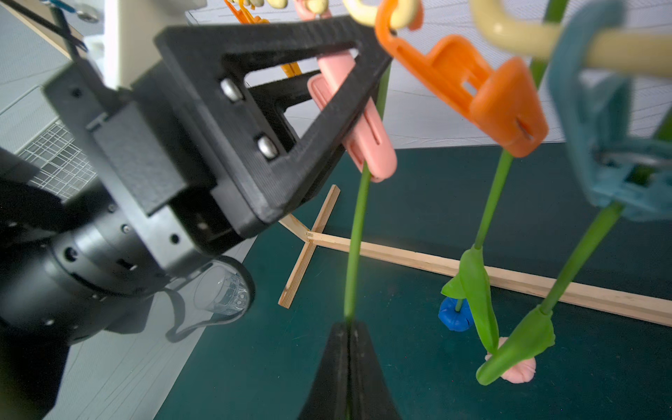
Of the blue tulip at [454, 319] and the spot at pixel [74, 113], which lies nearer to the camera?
The spot at pixel [74, 113].
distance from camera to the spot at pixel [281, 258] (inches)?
22.1 inches.
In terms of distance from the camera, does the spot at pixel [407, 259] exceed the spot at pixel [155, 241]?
Yep.
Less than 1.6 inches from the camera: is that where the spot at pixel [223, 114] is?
Nope.
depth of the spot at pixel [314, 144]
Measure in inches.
3.3 inches.
